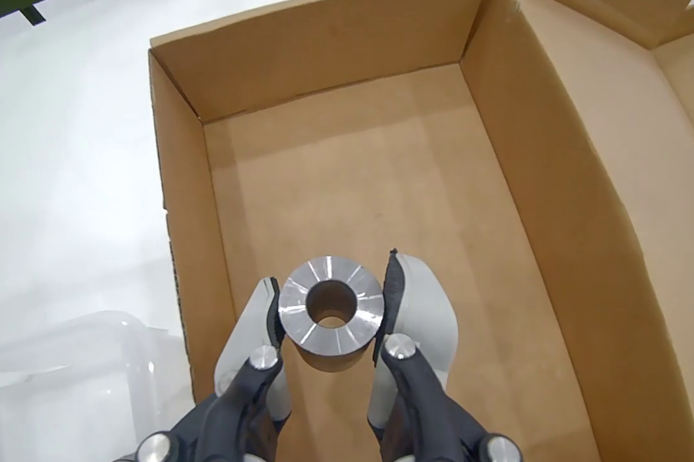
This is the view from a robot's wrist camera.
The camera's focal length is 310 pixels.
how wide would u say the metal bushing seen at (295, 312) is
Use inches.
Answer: 1.5 in
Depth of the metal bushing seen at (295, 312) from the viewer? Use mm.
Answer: 108 mm
